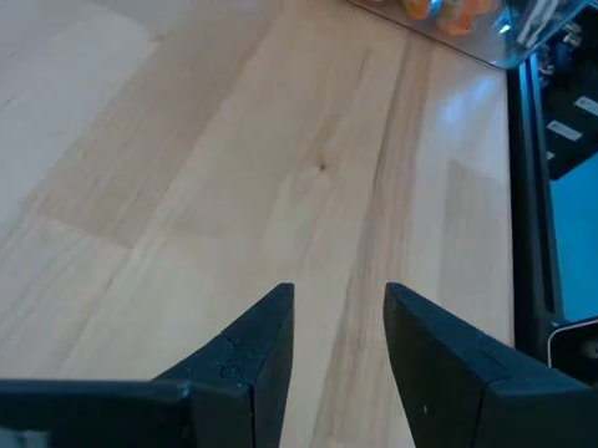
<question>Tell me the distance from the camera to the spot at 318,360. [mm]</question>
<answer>Approximately 170 millimeters</answer>
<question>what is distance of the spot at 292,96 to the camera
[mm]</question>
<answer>Approximately 245 millimeters</answer>
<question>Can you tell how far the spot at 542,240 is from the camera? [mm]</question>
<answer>Approximately 246 millimeters</answer>
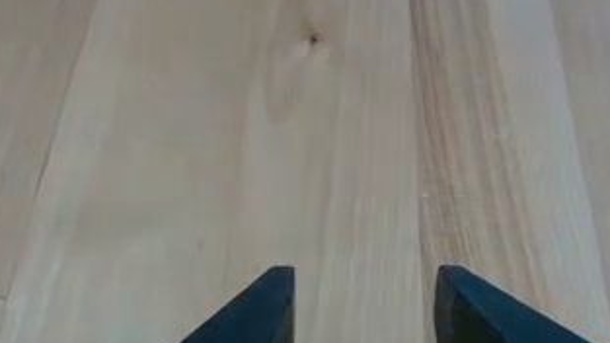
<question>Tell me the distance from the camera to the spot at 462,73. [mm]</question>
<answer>Approximately 190 millimeters</answer>
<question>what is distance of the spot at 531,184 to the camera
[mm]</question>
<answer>Approximately 172 millimeters</answer>
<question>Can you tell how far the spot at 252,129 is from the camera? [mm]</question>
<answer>Approximately 171 millimeters</answer>
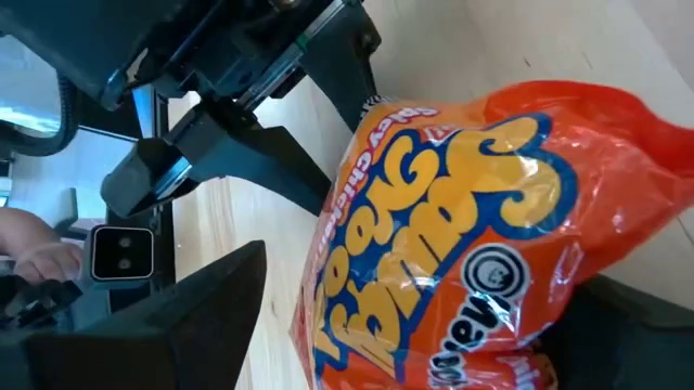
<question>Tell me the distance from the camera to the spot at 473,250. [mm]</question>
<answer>Approximately 66 millimeters</answer>
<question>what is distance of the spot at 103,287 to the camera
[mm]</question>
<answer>Approximately 265 millimeters</answer>
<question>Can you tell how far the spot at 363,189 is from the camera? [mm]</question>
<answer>Approximately 87 millimeters</answer>
